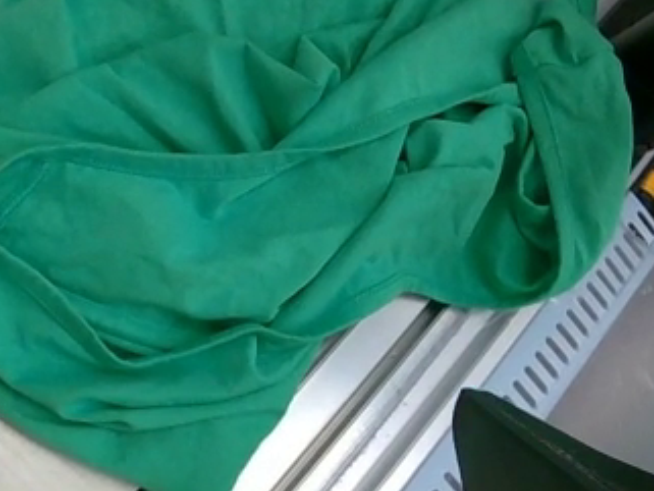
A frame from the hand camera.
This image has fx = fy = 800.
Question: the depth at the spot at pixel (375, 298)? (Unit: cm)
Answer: 36

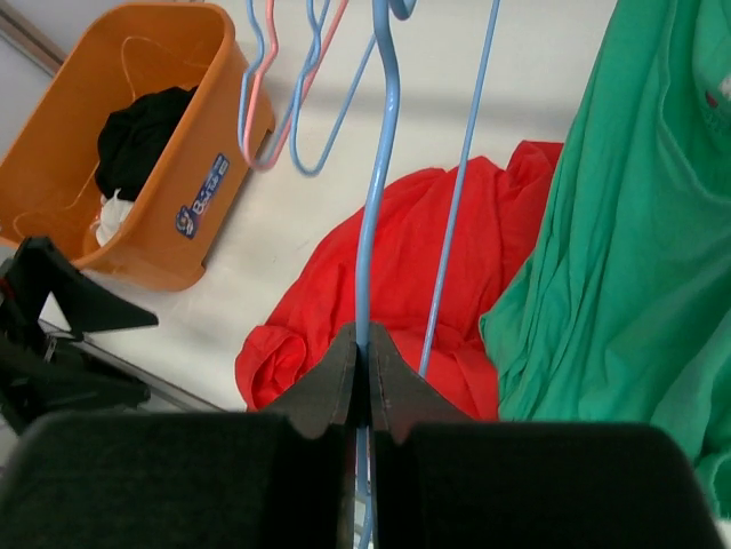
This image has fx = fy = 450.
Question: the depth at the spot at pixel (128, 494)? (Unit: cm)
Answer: 3

